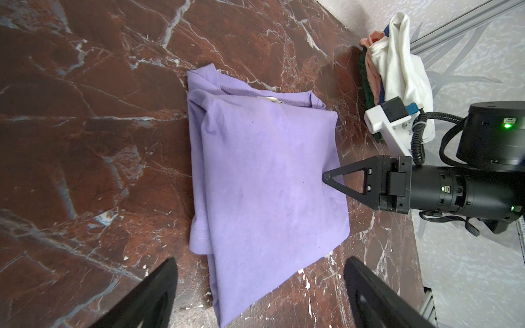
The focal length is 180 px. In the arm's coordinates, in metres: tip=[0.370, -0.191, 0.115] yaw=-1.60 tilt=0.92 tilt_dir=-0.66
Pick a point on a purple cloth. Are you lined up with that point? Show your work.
Purple cloth: at (270, 220)
Going straight down, the gripper lands at: (196, 244)
Gap right in the image ≈ 0.078 m
Gap up in the image ≈ 0.017 m
Image right, in the arm's axes = (cos(yaw), sin(yaw)) = (cos(-1.60), sin(-1.60)) = (-0.029, -1.000)
Image up, in the arm's axes = (-sin(yaw), cos(yaw)) = (1.000, -0.029)
Move = gap right × image right + gap up × image up = 0.078 × (-0.029, -1.000) + 0.017 × (1.000, -0.029) = (0.015, -0.078) m
Target = tip + move = (0.370, -0.191) + (0.015, -0.078) = (0.385, -0.269) m
Distance to move = √(0.015² + (-0.078)²) = 0.079 m
Lined up (within 0.02 m)? 0.079 ≥ 0.02, so no
